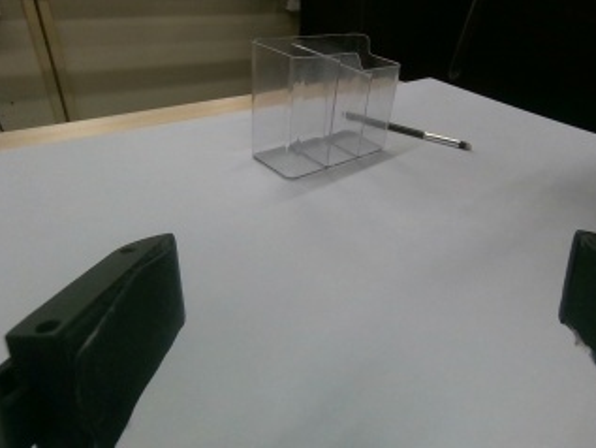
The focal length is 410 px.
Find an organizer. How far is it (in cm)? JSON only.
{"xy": [324, 85], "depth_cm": 31.4}
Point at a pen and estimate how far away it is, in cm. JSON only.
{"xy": [459, 144], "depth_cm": 44.2}
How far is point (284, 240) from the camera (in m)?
0.28
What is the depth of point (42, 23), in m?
1.15
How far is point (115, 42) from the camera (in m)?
1.30
